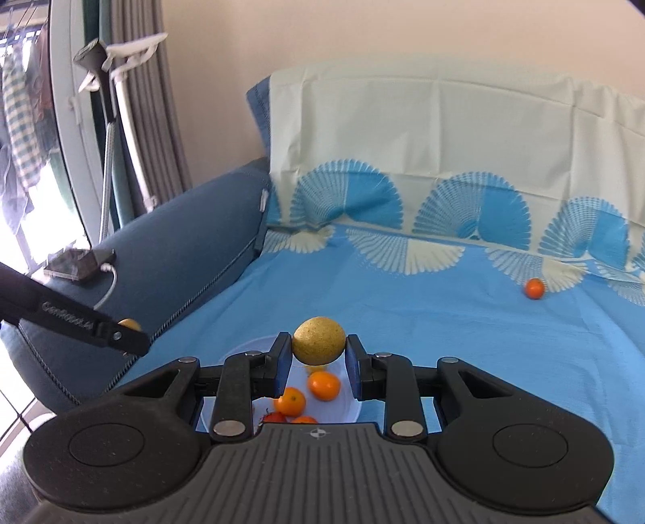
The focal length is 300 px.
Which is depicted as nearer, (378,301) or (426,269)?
(378,301)

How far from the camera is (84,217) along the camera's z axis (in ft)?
2.904

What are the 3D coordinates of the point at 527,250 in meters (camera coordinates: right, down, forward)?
(0.453, -0.043, 0.545)

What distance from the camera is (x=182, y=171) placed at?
3.295 feet

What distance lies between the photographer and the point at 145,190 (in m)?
0.769

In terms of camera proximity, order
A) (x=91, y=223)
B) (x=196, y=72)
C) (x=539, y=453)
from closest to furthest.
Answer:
(x=539, y=453)
(x=196, y=72)
(x=91, y=223)

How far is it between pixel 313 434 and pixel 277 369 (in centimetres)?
4.5

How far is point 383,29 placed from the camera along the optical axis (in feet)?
1.819

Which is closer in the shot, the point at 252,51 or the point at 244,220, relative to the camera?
the point at 244,220

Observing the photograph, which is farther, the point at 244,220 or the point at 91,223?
the point at 91,223

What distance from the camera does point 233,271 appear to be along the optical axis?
0.595m

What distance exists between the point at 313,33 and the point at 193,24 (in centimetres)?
45.9

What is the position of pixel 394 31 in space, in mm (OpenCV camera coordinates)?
(180, -578, 547)

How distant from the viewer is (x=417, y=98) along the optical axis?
527 mm

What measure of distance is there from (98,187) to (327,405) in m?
1.104

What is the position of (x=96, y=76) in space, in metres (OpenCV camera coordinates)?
(-0.593, -0.518, 0.511)

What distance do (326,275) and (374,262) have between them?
100mm

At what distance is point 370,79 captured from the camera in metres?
0.544

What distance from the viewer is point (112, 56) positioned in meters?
0.484

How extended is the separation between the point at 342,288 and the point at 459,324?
21.1cm

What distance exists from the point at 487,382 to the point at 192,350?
424 millimetres

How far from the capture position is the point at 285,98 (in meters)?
0.626

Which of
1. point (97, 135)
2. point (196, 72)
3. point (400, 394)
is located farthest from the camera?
point (196, 72)
